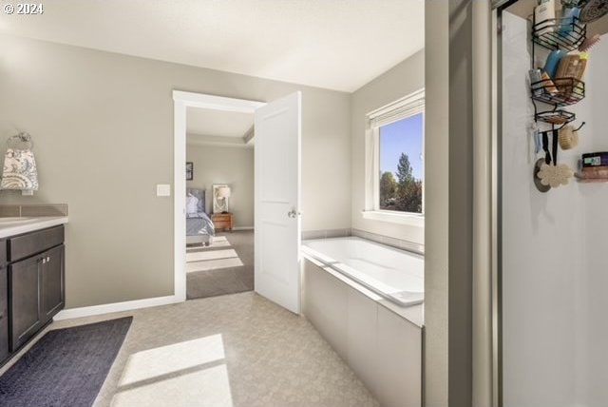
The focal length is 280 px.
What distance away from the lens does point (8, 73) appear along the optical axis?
230cm

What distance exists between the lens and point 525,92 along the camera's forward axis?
36.9 inches

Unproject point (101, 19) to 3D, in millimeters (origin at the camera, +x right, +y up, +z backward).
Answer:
(-1517, 1375, -2078)

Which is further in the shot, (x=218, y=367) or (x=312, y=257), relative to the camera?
(x=312, y=257)

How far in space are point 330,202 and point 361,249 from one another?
2.34 feet

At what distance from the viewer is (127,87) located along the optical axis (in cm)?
262

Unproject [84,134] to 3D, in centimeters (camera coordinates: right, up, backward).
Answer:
(-198, 62, -250)

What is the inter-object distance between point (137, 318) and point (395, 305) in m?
2.26

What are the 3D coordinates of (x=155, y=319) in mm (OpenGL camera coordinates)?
(-1306, -1014, -2441)

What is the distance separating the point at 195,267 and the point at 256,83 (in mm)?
2666

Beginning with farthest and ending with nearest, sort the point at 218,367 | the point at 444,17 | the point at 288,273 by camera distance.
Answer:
the point at 288,273
the point at 218,367
the point at 444,17

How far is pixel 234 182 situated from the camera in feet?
26.5

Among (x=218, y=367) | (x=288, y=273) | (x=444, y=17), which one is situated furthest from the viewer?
(x=288, y=273)

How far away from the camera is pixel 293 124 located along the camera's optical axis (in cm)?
254

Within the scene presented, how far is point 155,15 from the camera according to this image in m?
2.04

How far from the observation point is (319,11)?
6.48ft

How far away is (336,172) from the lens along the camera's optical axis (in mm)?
3473

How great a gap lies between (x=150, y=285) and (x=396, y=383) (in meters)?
2.39

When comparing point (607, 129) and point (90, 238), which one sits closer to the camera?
point (607, 129)

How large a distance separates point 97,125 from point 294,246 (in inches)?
83.1

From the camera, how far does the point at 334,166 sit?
11.4 feet

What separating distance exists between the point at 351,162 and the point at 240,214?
5.26m

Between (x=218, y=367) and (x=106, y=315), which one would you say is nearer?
(x=218, y=367)
